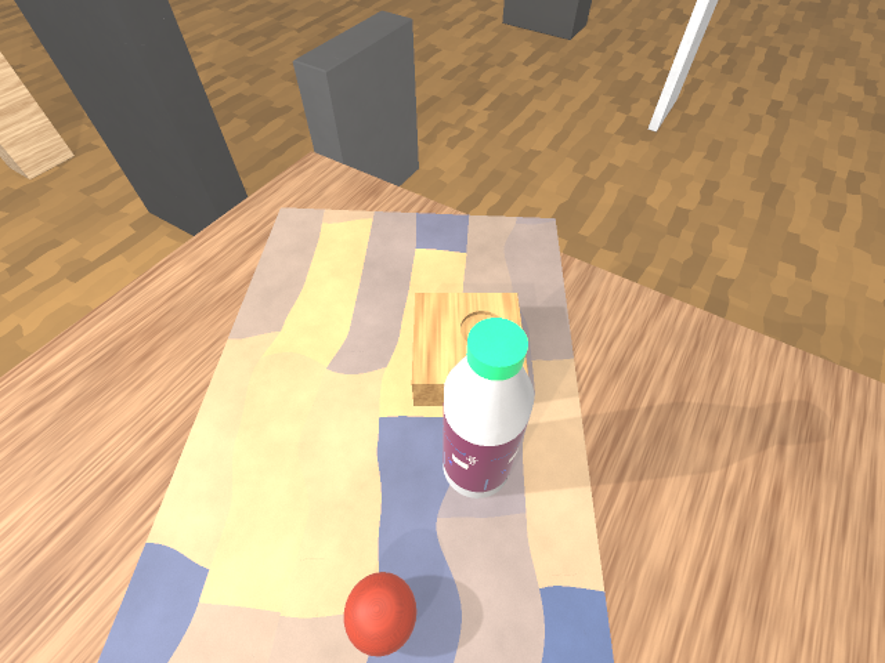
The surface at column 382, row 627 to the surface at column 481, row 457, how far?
11.1 cm
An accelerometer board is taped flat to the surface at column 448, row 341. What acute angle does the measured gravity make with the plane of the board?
90°
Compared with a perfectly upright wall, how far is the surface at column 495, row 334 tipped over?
90°
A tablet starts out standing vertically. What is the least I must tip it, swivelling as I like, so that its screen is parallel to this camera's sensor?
54°
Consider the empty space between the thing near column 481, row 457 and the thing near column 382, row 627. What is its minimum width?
7.3 cm
